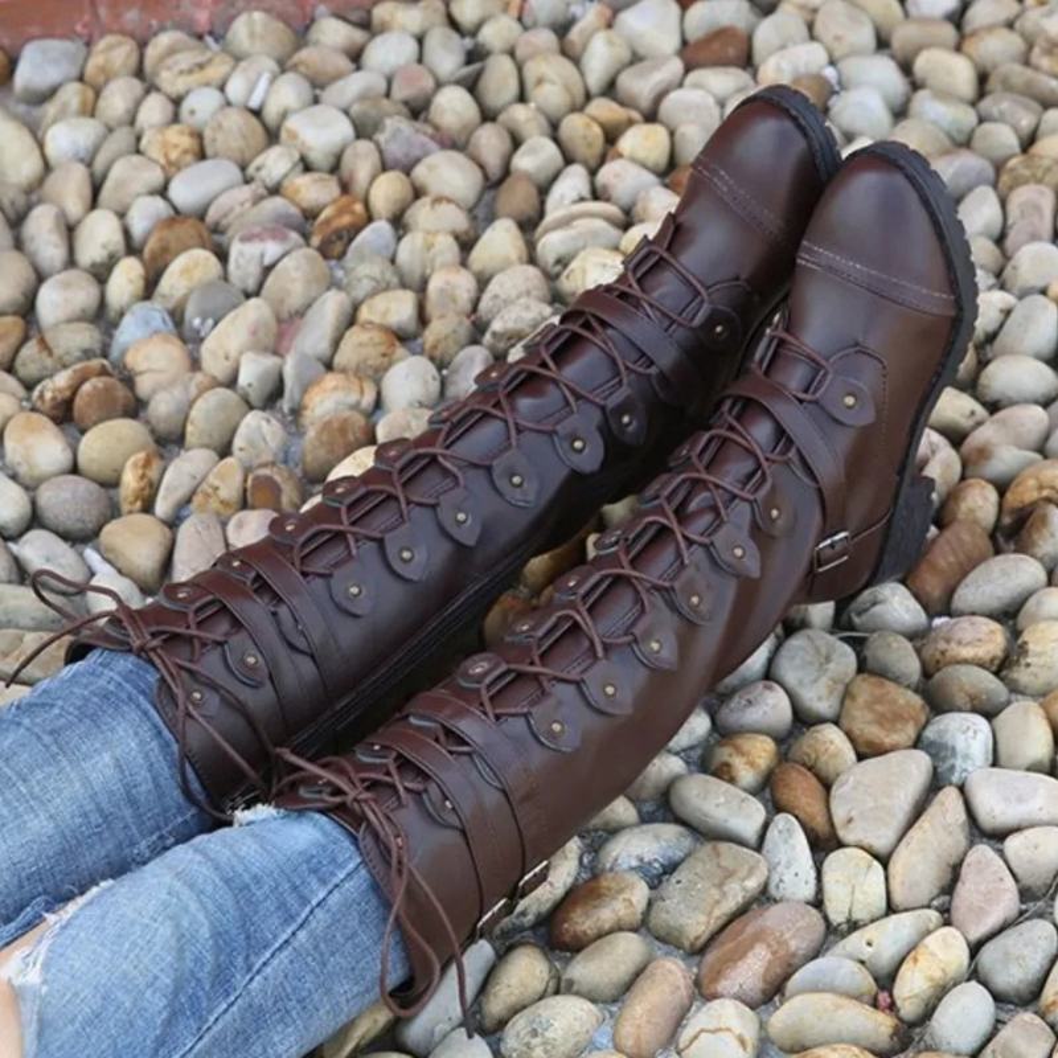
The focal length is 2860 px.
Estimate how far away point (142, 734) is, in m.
1.359
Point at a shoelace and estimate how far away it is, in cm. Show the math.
Pixel: (407, 776)
Edges: (381, 993), (815, 353)
Size in pixels = √((815 - 381)² + (993 - 353)²) = 773 px
Real size ≈ 36.4 cm
Distance = focal length · real size / size in pixels = 2860 · 36.4 / 773 = 134.7 cm
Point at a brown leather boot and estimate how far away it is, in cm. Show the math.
Pixel: (677, 574)
Edges: (400, 997), (962, 237)
Size in pixels = √((962 - 400)² + (997 - 237)²) = 945 px
Real size ≈ 46.8 cm
Distance = focal length · real size / size in pixels = 2860 · 46.8 / 945 = 141.6 cm
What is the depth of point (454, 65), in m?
1.903
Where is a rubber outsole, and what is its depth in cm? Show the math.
Pixel: (806, 124)
Edges: (771, 85), (840, 167)
Size in pixels = √((840 - 771)² + (167 - 85)²) = 107 px
Real size ≈ 5.8 cm
Distance = focal length · real size / size in pixels = 2860 · 5.8 / 107 = 155.0 cm
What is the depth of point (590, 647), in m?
1.382
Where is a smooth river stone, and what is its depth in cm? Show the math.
Pixel: (761, 952)
Edges: (701, 992), (819, 914)
Size in pixels = √((819 - 701)² + (992 - 914)²) = 141 px
Real size ≈ 6.8 cm
Distance = focal length · real size / size in pixels = 2860 · 6.8 / 141 = 137.9 cm
